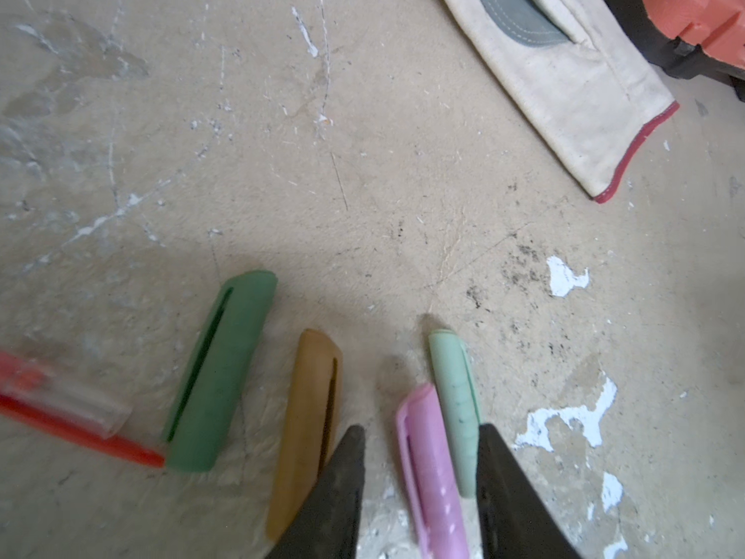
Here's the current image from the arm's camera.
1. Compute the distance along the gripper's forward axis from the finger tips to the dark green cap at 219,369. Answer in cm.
1.5 cm
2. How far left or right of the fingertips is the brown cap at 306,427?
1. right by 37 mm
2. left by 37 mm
2
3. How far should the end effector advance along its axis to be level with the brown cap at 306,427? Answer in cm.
1.1 cm
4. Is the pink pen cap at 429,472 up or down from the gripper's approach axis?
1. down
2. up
1
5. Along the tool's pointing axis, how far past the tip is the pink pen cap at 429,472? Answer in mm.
12 mm
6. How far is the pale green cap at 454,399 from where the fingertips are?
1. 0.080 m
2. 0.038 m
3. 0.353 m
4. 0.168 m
2
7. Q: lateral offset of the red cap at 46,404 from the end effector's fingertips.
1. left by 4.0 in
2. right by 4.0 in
1
